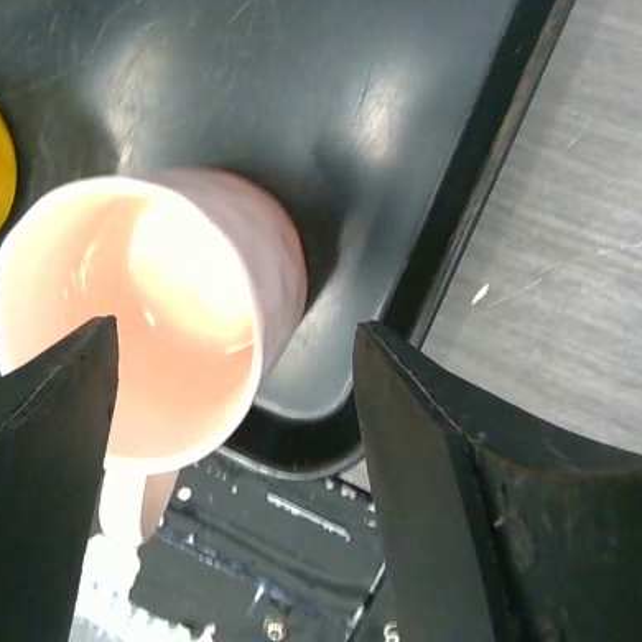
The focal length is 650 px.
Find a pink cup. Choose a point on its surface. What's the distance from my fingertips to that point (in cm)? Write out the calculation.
Where the fingertips would meet: at (233, 332), depth ≈ 14.9 cm
Pink cup: at (183, 254), depth ≈ 25.5 cm
Ahead = object depth - fingertip depth = 25.5 - 14.9 = 10.6 cm
Right of the fingertips ≈ -2.1 cm
Down from the fingertips ≈ -1.8 cm
Total distance = √(ahead² + right² + down²) = √(10.6² + (-2.1)² + (-1.8)²) = 11.0 cm
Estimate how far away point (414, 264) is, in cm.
24.4
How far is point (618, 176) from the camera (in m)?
0.224
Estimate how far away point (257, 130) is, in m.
0.255
